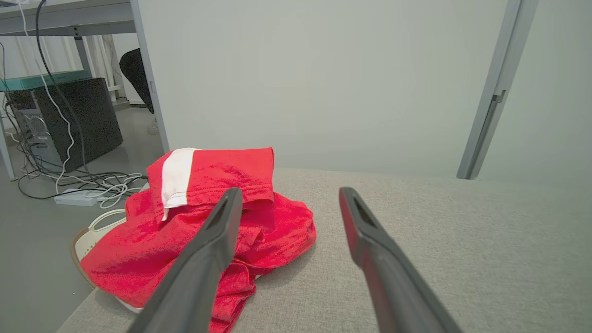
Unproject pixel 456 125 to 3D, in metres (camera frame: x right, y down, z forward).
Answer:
(0.458, -0.118, 0.695)

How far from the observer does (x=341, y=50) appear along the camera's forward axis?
0.669m

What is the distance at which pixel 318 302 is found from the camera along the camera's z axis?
0.223m

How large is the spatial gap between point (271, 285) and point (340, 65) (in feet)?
2.019

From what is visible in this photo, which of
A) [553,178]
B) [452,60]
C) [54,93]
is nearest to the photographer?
[452,60]

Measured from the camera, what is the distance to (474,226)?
315 millimetres

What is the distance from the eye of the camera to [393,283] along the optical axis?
6.2 centimetres

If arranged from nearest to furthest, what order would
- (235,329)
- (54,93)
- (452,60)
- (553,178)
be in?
1. (235,329)
2. (452,60)
3. (553,178)
4. (54,93)

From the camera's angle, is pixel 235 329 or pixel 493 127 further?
pixel 493 127

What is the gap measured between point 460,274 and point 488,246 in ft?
0.224

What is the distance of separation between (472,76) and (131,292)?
32.62 inches

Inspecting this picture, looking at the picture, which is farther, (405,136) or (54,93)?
(54,93)

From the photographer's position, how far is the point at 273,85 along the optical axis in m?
0.736

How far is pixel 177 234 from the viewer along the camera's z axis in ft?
0.717

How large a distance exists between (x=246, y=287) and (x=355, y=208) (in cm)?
17.1

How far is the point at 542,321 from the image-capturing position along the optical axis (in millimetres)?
197

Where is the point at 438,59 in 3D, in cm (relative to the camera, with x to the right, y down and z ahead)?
(37.1, -27.9, 63.9)

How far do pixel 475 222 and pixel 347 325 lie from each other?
0.241 m

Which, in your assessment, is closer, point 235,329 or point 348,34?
point 235,329

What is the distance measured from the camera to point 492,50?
24.03 inches

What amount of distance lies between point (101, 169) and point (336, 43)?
1421 millimetres

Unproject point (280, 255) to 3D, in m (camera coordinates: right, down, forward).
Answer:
(-0.016, 0.088, 0.238)

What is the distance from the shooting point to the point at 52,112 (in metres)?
1.168
